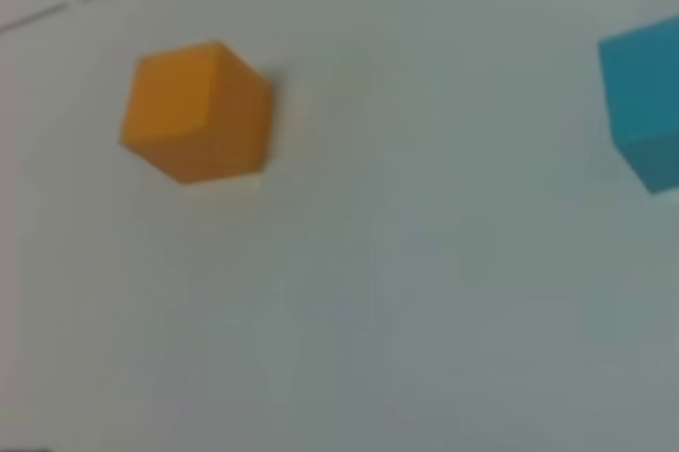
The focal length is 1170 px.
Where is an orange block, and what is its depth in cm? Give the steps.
Location: (199, 106)
Opposite edges: (127, 113), (272, 113)
Apparent size = 272 - 127 = 145 px
Physical size ~ 5.6 cm
Depth = focal length * physical size / apparent size = 1170 * 5.6 / 145 = 45.2 cm
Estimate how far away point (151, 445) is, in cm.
42.5
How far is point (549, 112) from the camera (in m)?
0.435
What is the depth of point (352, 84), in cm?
48.0
